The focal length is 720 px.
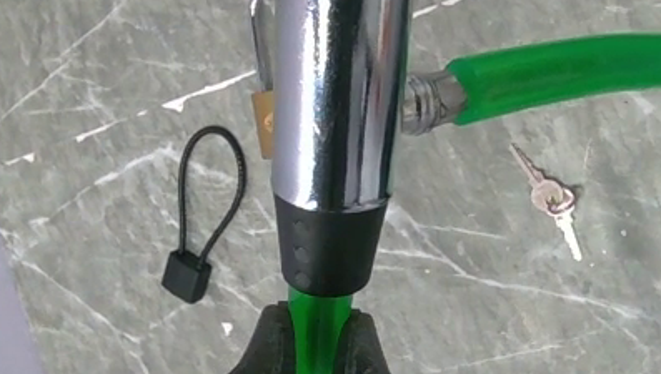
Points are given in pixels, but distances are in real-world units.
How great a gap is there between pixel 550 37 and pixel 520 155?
0.221 feet

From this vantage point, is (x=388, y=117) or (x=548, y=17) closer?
(x=388, y=117)

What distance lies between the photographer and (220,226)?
0.55m

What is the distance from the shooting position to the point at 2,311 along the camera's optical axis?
71.7 cm

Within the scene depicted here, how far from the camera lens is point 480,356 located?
45.2 centimetres

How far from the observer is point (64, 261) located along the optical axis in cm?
67.0

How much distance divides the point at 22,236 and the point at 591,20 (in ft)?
1.82

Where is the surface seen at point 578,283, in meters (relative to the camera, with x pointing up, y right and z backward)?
(-0.056, 0.144, -0.409)

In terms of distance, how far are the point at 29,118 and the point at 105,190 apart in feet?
0.35

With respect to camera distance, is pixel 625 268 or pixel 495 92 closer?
pixel 495 92

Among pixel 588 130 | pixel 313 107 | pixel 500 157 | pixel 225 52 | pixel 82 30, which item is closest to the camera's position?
pixel 313 107

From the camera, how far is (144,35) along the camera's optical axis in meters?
0.56

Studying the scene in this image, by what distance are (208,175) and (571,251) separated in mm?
274

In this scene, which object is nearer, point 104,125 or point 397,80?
point 397,80

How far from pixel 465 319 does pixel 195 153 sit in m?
0.24

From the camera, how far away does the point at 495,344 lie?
1.459 ft

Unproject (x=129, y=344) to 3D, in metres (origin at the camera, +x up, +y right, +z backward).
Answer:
(-0.143, -0.180, -0.645)

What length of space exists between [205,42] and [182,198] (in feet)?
0.40

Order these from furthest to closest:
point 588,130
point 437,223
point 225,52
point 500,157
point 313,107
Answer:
point 225,52 > point 437,223 > point 500,157 > point 588,130 > point 313,107

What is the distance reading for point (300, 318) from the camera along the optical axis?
131 mm

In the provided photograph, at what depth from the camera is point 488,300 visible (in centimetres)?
44.2

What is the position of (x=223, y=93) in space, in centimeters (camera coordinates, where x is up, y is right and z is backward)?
(6.6, -7.6, -52.7)

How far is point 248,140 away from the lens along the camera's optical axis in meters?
0.52
